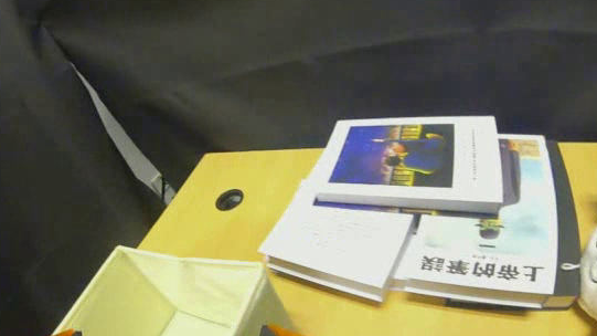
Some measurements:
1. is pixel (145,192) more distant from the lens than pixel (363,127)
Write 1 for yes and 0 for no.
1
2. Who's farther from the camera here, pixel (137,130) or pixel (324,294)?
pixel (137,130)
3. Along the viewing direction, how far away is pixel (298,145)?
approximately 30.3 inches
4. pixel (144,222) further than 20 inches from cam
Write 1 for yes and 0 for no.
1
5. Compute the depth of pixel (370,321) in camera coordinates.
approximately 15.4 inches
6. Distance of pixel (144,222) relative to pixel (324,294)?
approximately 31.1 inches
